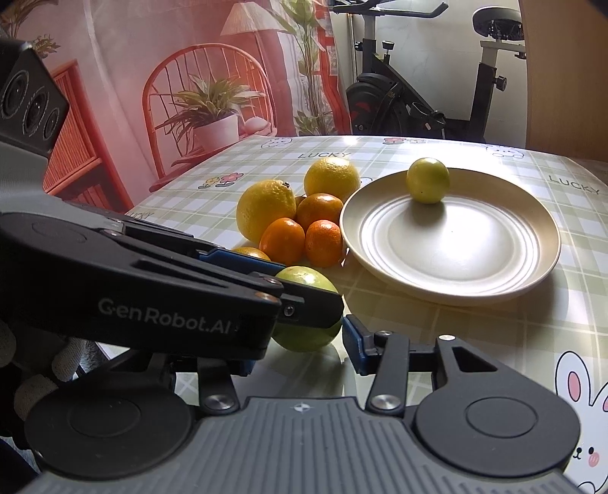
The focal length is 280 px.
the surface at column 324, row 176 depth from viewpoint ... 26.3 centimetres
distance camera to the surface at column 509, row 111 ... 87.5 centimetres
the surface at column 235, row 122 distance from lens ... 75.2 centimetres
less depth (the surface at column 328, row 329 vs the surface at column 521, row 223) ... the surface at column 328, row 329
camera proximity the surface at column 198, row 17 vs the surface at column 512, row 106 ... the surface at column 198, row 17
